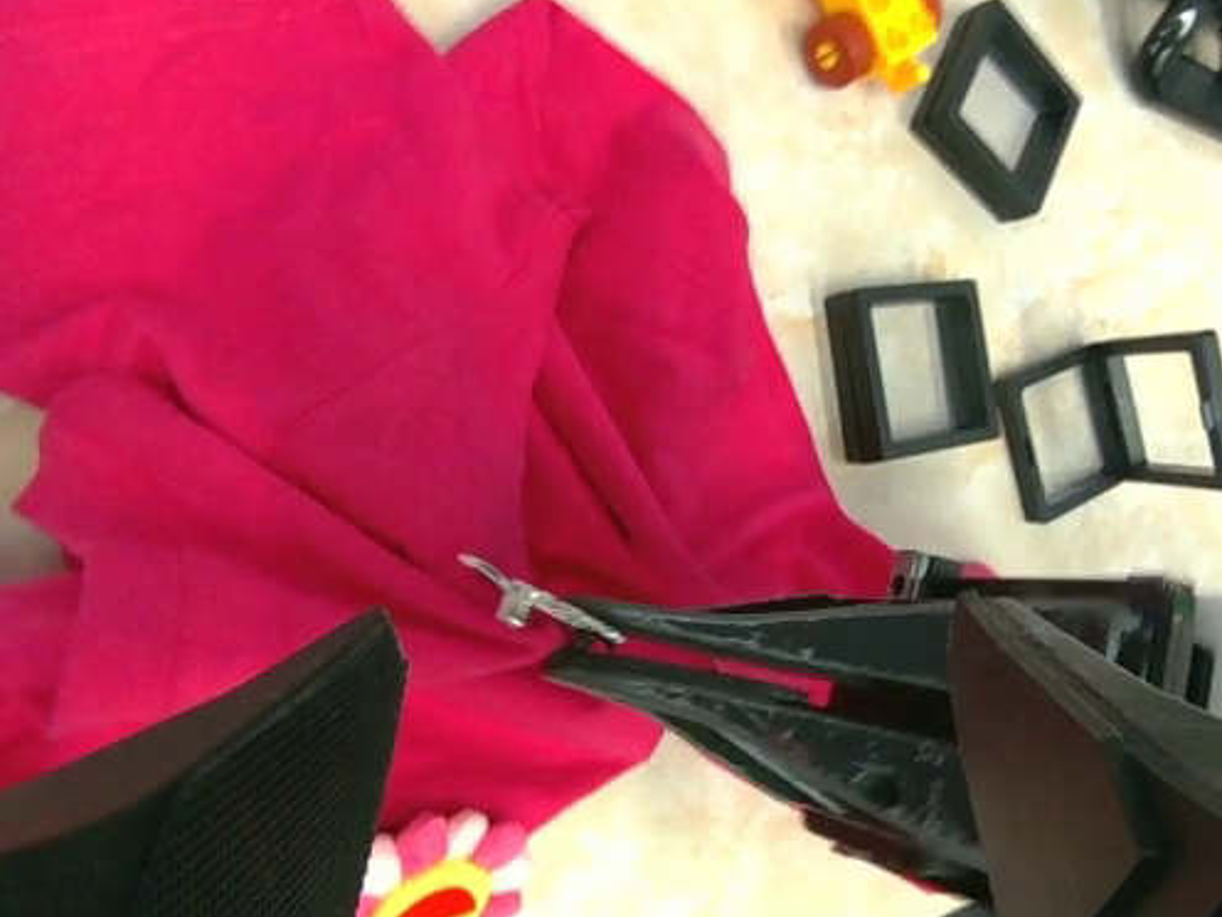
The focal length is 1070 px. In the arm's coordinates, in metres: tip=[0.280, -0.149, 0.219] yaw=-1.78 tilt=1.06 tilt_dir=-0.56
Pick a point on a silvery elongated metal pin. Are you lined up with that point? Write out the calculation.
Silvery elongated metal pin: pixel (528, 597)
Going straight down, the gripper lands at: (324, 600)
Gap right in the image ≈ 0.015 m
Gap up in the image ≈ 0.003 m
Image right, in the arm's axes = (cos(yaw), sin(yaw)) = (cos(-1.78), sin(-1.78)) = (-0.208, -0.978)
Image up, in the arm's axes = (-sin(yaw), cos(yaw)) = (0.978, -0.208)
Move = gap right × image right + gap up × image up = 0.015 × (-0.208, -0.978) + 0.003 × (0.978, -0.208) = (0.000, -0.015) m
New position = tip + move = (0.280, -0.149) + (0.000, -0.015) = (0.280, -0.164) m
Length of the move = √(0.000² + (-0.015)²) = 0.015 m
Lined up (within 0.02 m)? 0.015 < 0.02, so yes
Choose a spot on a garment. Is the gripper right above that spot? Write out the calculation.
Garment: pixel (341, 262)
Going straight down, the gripper lands at: (324, 600)
Gap right in the image ≈ -0.001 m
Gap up in the image ≈ 0.102 m
Image right, in the arm's axes = (cos(yaw), sin(yaw)) = (cos(-1.78), sin(-1.78)) = (-0.208, -0.978)
Image up, in the arm's axes = (-sin(yaw), cos(yaw)) = (0.978, -0.208)
Move = gap right × image right + gap up × image up = -0.001 × (-0.208, -0.978) + 0.102 × (0.978, -0.208) = (0.100, -0.020) m
New position = tip + move = (0.280, -0.149) + (0.100, -0.020) = (0.380, -0.169) m
Length of the move = √(0.100² + (-0.020)²) = 0.102 m
Lined up (within 0.02 m)? 0.102 ≥ 0.02, so no
